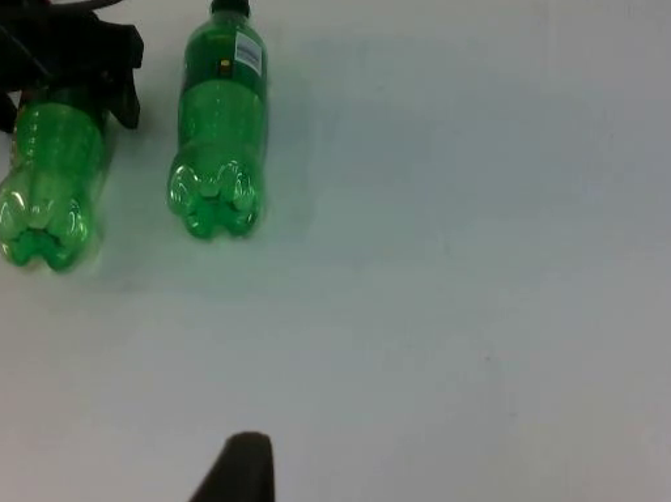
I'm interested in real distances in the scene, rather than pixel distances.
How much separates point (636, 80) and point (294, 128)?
0.869 ft

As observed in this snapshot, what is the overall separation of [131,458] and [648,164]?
1.291 feet

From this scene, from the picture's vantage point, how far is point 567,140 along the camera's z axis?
0.58 m

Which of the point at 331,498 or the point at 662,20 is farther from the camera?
the point at 662,20

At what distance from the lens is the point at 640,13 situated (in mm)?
686

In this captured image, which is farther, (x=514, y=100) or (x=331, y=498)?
(x=514, y=100)

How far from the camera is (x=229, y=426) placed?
0.43 m

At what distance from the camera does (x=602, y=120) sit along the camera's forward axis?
59.5 cm

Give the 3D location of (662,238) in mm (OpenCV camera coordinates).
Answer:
(207, -8, 518)

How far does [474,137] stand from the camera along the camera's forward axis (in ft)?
1.92

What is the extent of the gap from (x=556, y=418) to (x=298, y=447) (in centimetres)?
13.9

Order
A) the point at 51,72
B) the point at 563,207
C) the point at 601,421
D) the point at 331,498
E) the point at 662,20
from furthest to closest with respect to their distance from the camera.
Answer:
the point at 662,20 > the point at 563,207 > the point at 51,72 > the point at 601,421 > the point at 331,498

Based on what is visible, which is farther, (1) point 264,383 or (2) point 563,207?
(2) point 563,207

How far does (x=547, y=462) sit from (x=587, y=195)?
0.20 meters

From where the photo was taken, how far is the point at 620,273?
498 millimetres

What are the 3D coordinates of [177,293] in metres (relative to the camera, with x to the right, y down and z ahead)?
(-0.098, 0.026, 0.490)

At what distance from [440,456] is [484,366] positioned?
0.207 feet

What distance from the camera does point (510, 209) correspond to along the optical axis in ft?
1.76

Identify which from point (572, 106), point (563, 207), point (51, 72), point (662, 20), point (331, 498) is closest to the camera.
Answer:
point (331, 498)

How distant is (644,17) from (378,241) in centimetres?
33.7

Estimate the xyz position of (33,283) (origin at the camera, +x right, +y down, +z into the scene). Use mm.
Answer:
(-189, 20, 496)

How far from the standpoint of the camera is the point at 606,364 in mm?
454

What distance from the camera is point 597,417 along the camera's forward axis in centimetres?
43.2
